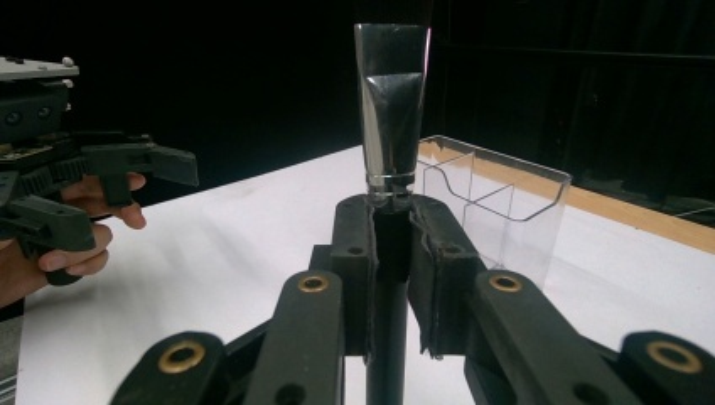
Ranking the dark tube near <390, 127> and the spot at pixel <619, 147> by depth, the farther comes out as the spot at pixel <619, 147>.
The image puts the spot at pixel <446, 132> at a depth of 158.8 centimetres.
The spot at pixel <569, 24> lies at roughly 133.8 centimetres from the camera.
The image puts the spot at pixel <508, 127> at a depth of 159.5 centimetres.
